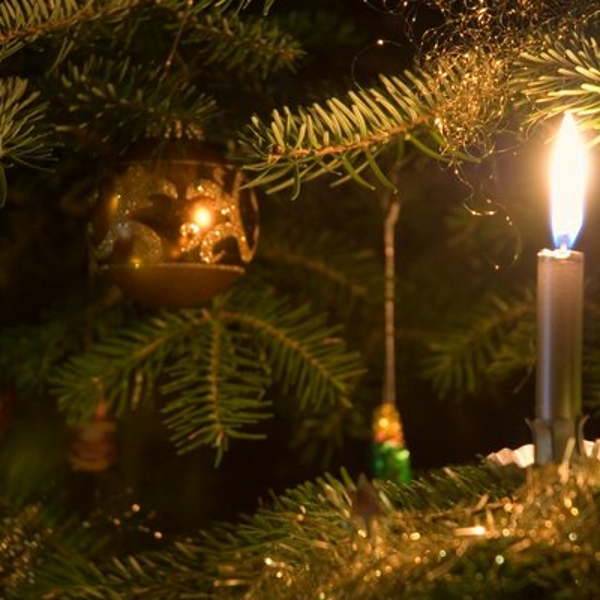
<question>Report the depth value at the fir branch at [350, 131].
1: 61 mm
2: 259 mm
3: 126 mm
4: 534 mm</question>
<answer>4: 534 mm</answer>
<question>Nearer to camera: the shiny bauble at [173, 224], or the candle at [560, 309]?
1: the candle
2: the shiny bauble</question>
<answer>1: the candle</answer>
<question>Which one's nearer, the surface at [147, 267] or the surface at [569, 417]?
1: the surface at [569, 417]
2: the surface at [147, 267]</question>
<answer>1: the surface at [569, 417]</answer>
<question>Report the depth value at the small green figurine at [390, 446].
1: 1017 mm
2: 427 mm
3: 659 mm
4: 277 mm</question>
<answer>3: 659 mm</answer>
